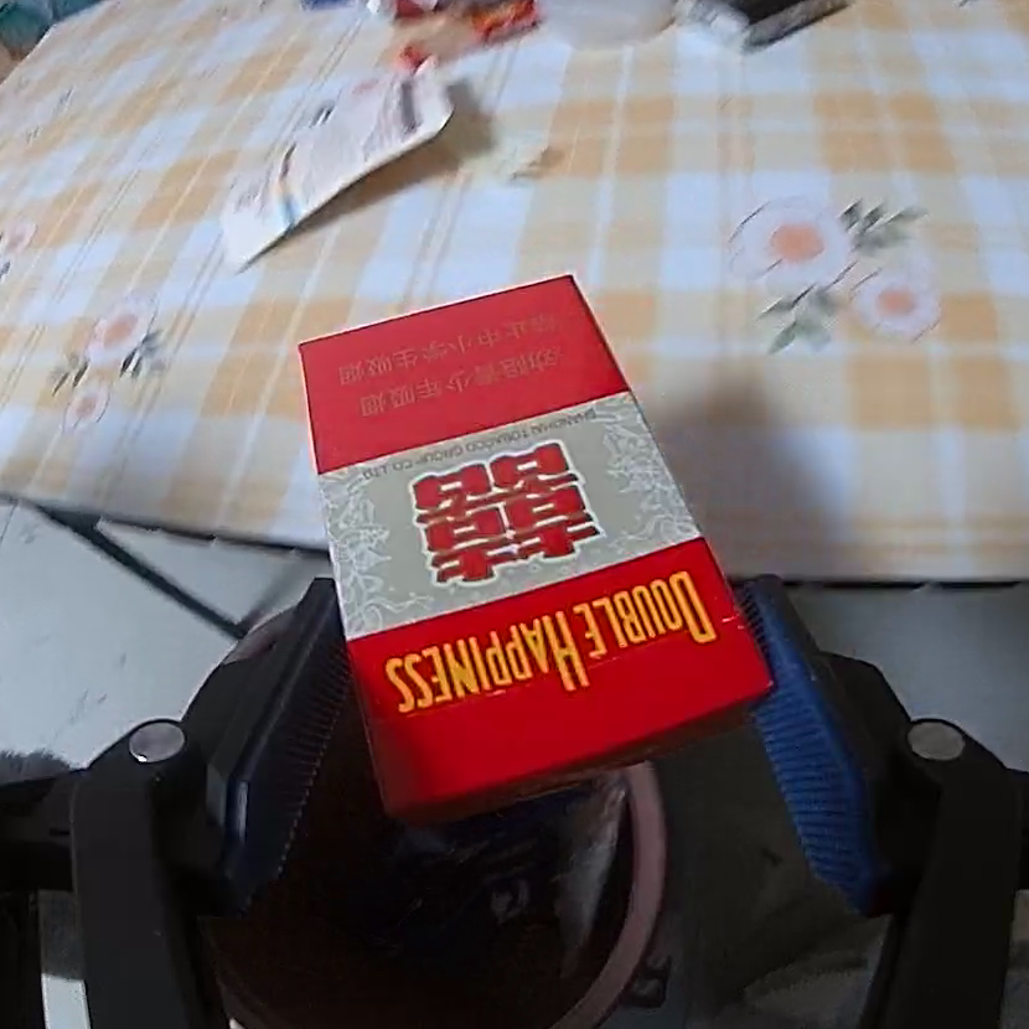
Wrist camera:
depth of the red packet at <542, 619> 4 inches
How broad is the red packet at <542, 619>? 2 inches
